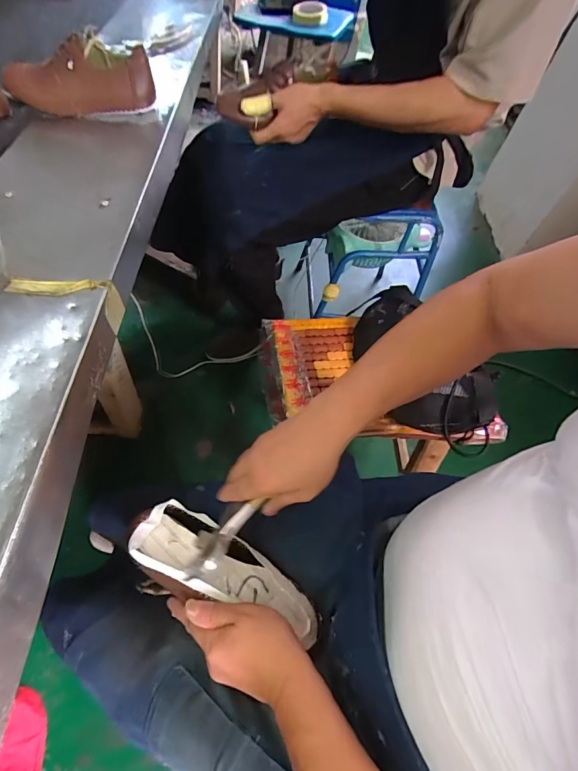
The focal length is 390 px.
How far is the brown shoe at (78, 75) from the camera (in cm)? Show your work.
Opposite edges: (2, 82), (150, 69)
Real size parallel to the image plane ≈ 25.3 cm
Size in pixels = √((150 − 2)² + (82 − 69)²) = 149 px
Depth = focal length × real size ÷ size in pixels = 390 × 25.3 ÷ 149 = 66.2 cm
